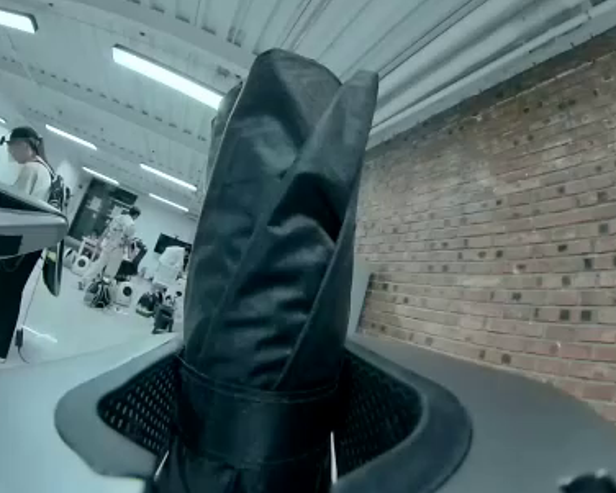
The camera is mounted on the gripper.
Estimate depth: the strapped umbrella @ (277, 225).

Approx. 8 cm

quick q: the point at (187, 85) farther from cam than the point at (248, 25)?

Yes

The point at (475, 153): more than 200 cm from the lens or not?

No

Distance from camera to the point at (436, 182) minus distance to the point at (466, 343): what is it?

Approx. 38 cm

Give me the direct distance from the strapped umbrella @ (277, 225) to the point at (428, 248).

Approx. 136 cm

